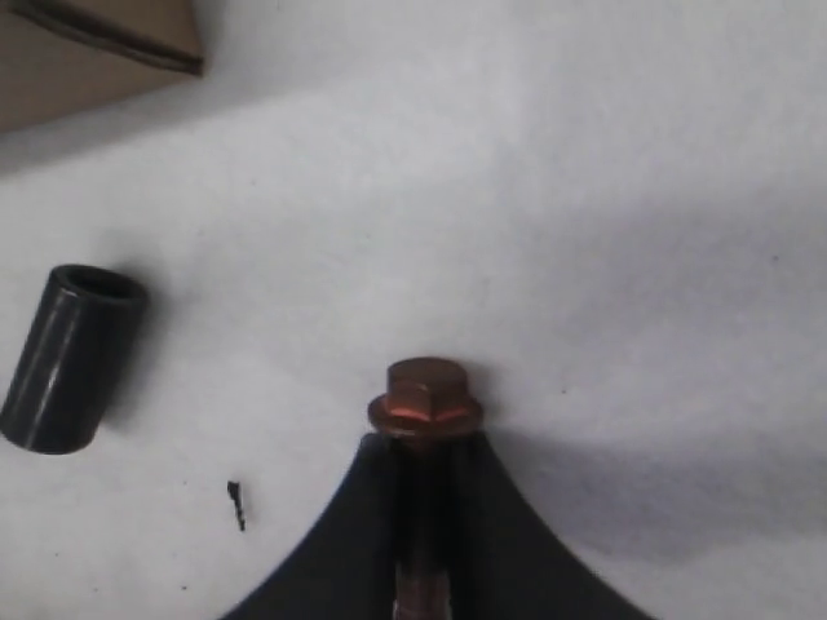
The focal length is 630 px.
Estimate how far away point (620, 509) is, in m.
0.114
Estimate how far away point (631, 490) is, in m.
0.113
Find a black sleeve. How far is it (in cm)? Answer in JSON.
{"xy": [71, 355], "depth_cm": 11.4}
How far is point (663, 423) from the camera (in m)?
0.111
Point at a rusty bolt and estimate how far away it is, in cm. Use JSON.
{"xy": [425, 399], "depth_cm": 10.1}
